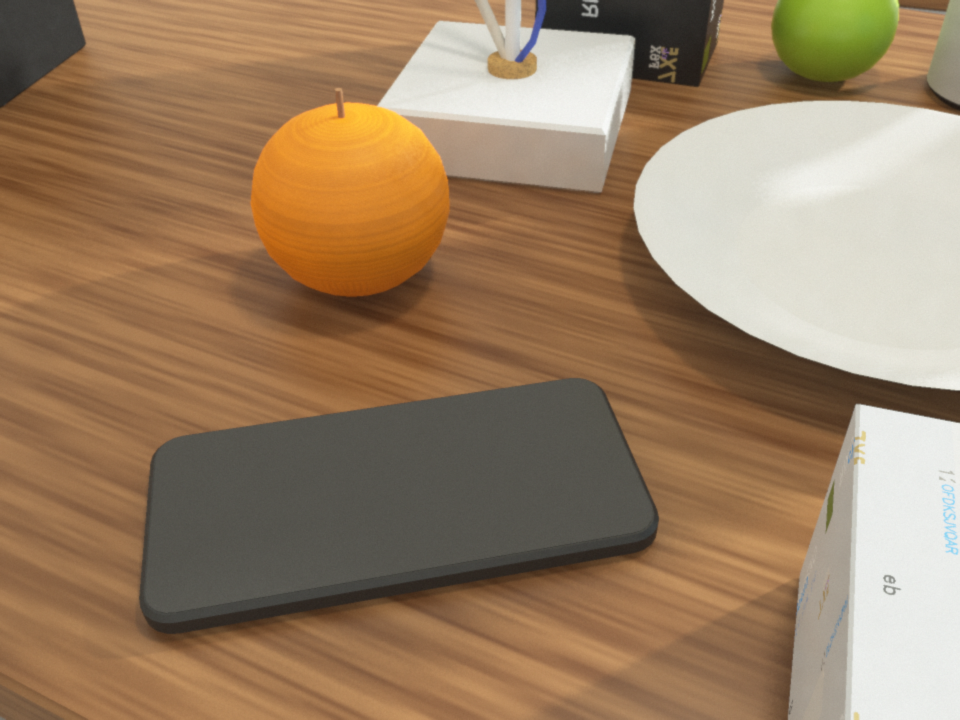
Estimate the true distance between the surface at (209, 406) and the surface at (762, 649).
A) 359mm
B) 679mm
C) 101mm
D) 190mm
Answer:
D)
Estimate how far from the lens the phone located at (387, 503) is.
A) 502mm
B) 278mm
Answer:
B)
Distance from the surface at (571, 171) to the phone located at (387, 503)?
A) 198mm
B) 122mm
C) 320mm
D) 75mm
Answer:
A)
What's the z-distance of the surface at (237, 29) from the camera?
A) 572mm
B) 272mm
Answer:
A)
Could you estimate how far the surface at (209, 406) is from the camera?
A) 322mm
B) 472mm
Answer:
A)
Which one is less deep in the scene, the surface at (571, 171) or the surface at (762, 649)?
A) the surface at (762, 649)
B) the surface at (571, 171)
Answer:
A)
Depth to the surface at (814, 604), please.
A) 423mm
B) 226mm
Answer:
B)
